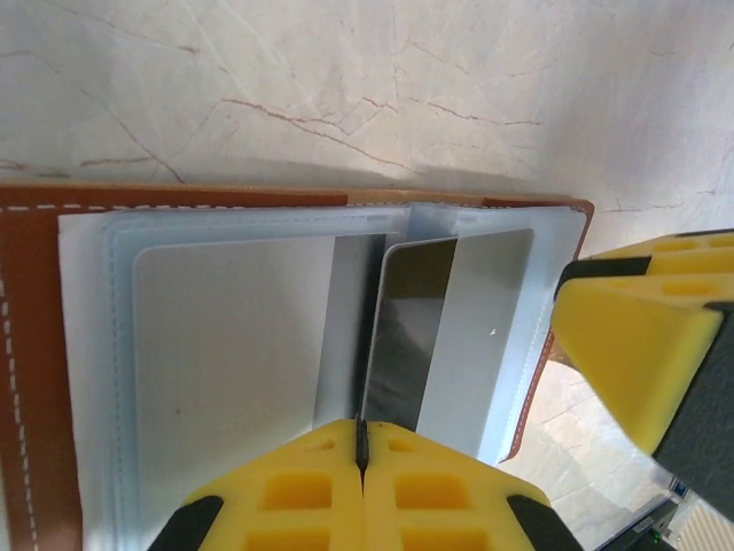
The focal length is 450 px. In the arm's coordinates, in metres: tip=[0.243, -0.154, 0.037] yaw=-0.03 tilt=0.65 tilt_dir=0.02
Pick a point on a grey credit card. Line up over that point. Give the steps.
Grey credit card: pixel (407, 333)
Spot straight below the gripper: (316, 400)
Offset right in the image: about 0.024 m
Offset up in the image: about 0.012 m
Image right, in the arm's axes = (cos(yaw), sin(yaw)) = (cos(-0.03), sin(-0.03)) = (1.000, -0.030)
Image up, in the arm's axes = (-sin(yaw), cos(yaw)) = (0.030, 1.000)
Move = offset right * image right + offset up * image up = 0.024 * (1.000, -0.030) + 0.012 * (0.030, 1.000) = (0.024, 0.011) m
Target = tip + move = (0.243, -0.154) + (0.024, 0.011) = (0.267, -0.143) m
Distance to move = sqrt(0.024^2 + 0.011^2) = 0.026 m
Lined up to begin with (within 0.02 m)? 0.026 >= 0.02, so no
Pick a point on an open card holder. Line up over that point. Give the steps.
Open card holder: pixel (34, 378)
Spot straight below the gripper: (316, 400)
Offset right in the image: about -0.049 m
Offset up in the image: about 0.029 m
Image right, in the arm's axes = (cos(yaw), sin(yaw)) = (cos(-0.03), sin(-0.03)) = (1.000, -0.030)
Image up, in the arm's axes = (-sin(yaw), cos(yaw)) = (0.030, 1.000)
Move = offset right * image right + offset up * image up = -0.049 * (1.000, -0.030) + 0.029 * (0.030, 1.000) = (-0.048, 0.030) m
Target = tip + move = (0.243, -0.154) + (-0.048, 0.030) = (0.195, -0.124) m
Distance to move = sqrt((-0.048)^2 + 0.030^2) = 0.057 m
Lined up to begin with (within 0.02 m)? 0.057 >= 0.02, so no
